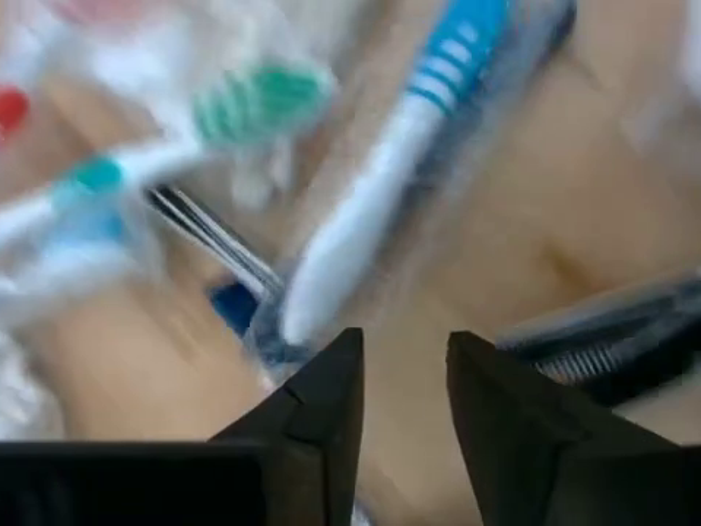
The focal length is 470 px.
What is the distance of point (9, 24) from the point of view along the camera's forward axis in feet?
0.581

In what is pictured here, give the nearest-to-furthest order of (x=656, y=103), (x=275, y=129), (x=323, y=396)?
(x=323, y=396) → (x=656, y=103) → (x=275, y=129)

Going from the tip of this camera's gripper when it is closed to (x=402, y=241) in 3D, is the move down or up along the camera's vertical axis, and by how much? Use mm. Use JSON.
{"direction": "up", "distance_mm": 24}

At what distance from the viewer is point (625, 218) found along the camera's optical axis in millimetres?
105

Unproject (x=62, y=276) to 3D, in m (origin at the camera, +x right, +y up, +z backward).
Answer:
(-0.092, -0.004, -0.151)

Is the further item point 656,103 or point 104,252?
point 104,252

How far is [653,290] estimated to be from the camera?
10.1cm

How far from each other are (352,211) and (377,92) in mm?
33

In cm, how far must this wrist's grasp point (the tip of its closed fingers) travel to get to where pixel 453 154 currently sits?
4.8

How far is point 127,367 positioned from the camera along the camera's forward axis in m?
0.166

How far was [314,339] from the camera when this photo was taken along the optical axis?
12.1 cm

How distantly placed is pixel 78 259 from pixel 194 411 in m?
0.061

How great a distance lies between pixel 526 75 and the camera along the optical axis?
0.110 meters

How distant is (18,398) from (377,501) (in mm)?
123

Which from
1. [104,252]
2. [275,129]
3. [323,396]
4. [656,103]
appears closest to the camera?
[323,396]

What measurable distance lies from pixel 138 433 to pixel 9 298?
6.4cm

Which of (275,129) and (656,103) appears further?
(275,129)

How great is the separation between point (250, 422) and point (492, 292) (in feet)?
0.244

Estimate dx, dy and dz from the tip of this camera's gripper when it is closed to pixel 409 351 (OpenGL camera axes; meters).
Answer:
(0.004, -0.005, -0.018)

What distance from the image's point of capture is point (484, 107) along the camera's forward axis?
11.3 centimetres

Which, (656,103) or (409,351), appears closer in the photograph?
(656,103)

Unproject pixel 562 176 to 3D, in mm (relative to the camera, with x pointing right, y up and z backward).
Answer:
(50, 20, -109)

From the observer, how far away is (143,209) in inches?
5.89

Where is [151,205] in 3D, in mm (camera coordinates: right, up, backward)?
(-63, 18, -149)

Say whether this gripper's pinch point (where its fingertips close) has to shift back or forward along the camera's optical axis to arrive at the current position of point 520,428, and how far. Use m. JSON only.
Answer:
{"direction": "back", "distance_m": 0.042}

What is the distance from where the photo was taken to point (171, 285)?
0.154 meters

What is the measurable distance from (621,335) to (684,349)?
0.012 m
